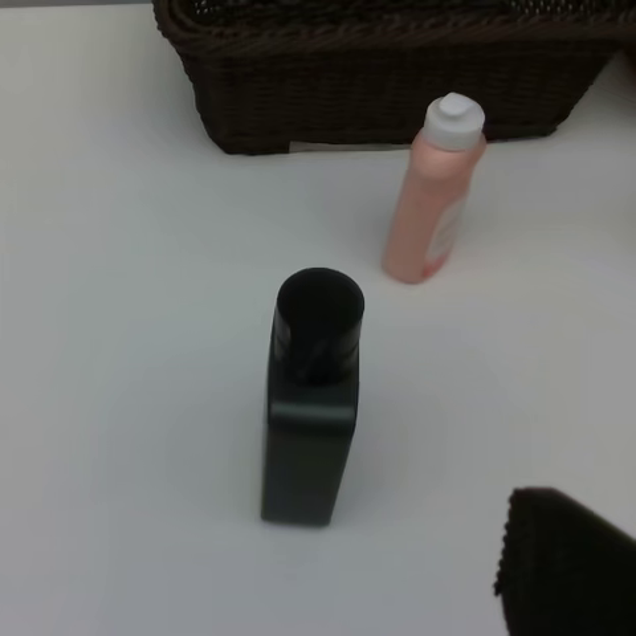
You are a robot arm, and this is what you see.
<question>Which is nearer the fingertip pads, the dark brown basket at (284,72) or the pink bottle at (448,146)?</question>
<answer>the pink bottle</answer>
